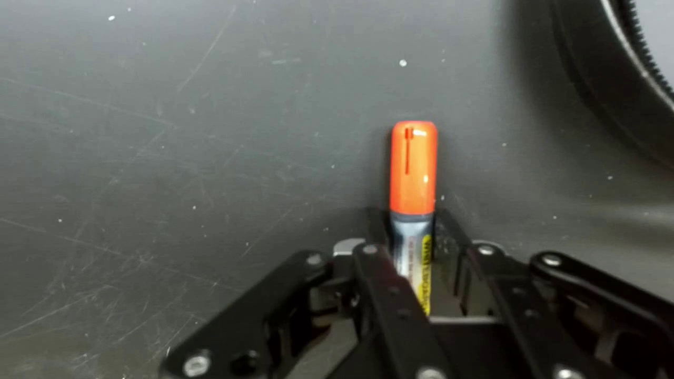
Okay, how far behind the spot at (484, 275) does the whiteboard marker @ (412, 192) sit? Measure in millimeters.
42 millimetres
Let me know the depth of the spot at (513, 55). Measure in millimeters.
157 millimetres
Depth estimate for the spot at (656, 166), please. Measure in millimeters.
165 millimetres
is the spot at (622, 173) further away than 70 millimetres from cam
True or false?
true
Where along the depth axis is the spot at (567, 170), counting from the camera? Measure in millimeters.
167 millimetres
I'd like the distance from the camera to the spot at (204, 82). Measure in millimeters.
164 millimetres
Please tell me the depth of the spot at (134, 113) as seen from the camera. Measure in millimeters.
168 millimetres
